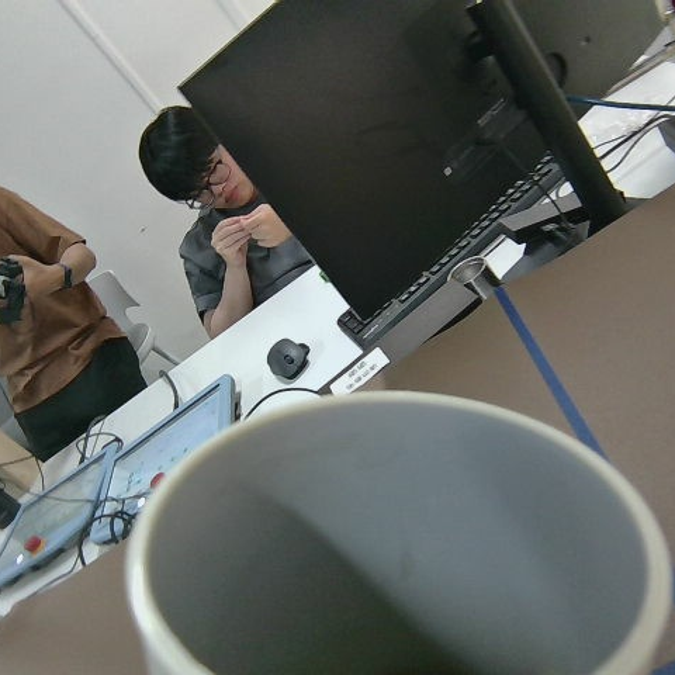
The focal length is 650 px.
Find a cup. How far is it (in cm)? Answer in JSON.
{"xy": [374, 533], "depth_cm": 15.3}
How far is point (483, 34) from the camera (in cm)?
62.5
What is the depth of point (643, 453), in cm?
42.7
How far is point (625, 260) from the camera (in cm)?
57.8
